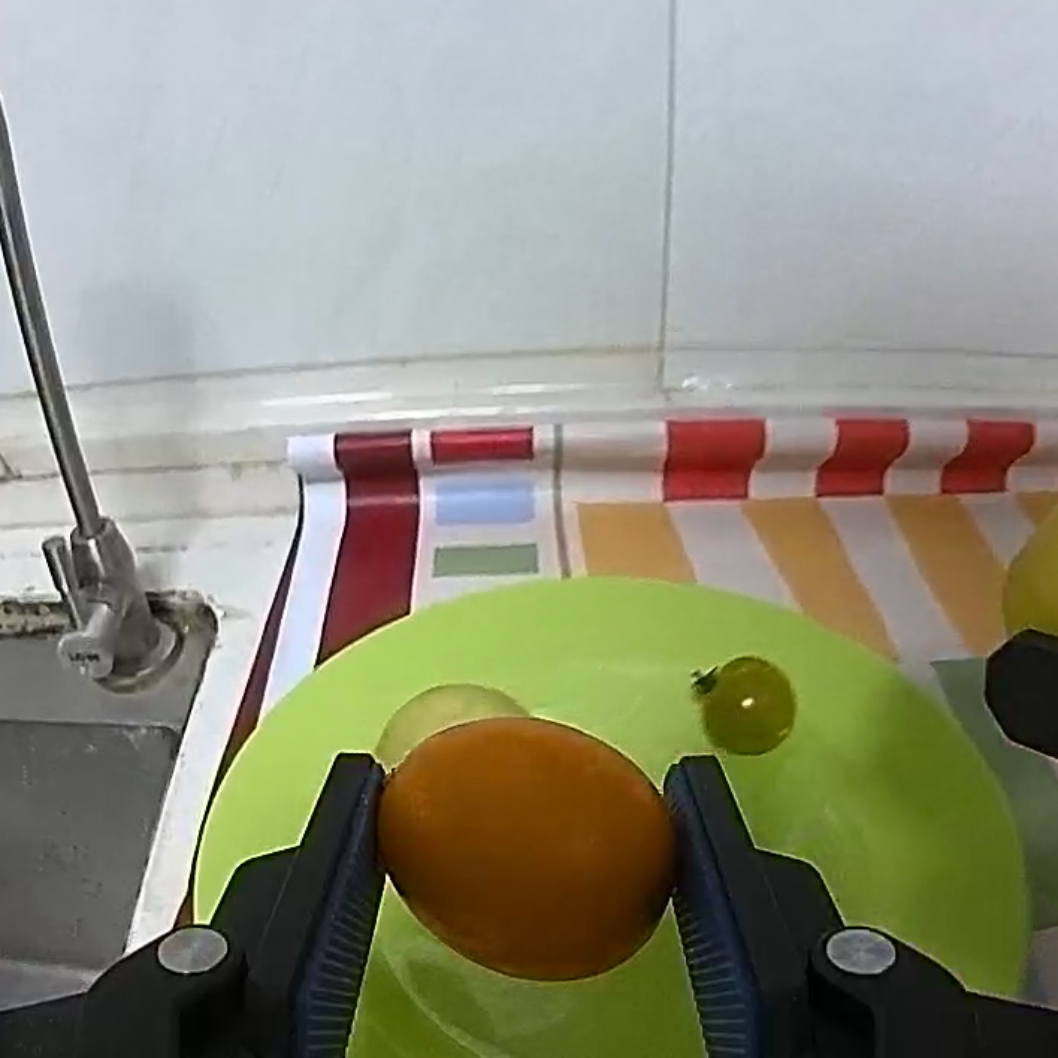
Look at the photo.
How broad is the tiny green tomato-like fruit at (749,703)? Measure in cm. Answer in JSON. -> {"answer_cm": 2.8}
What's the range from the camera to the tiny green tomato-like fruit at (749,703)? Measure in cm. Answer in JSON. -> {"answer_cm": 25.7}
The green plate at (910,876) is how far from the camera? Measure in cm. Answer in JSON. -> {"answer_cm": 21.8}
